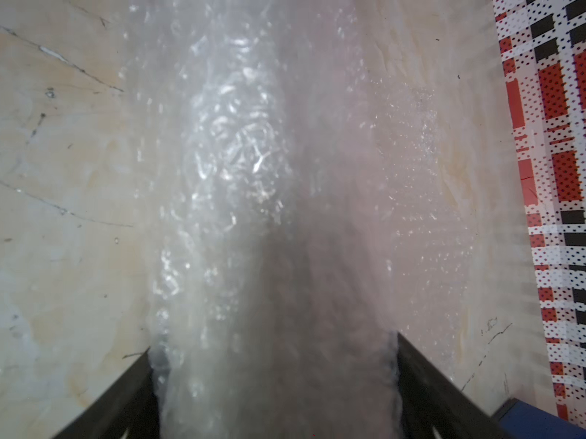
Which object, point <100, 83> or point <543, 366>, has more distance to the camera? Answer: point <543, 366>
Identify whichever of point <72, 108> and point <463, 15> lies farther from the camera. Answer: point <463, 15>
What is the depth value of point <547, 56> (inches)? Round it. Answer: 15 in
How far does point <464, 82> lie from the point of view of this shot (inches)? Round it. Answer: 12 in
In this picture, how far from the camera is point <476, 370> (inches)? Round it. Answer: 11 in
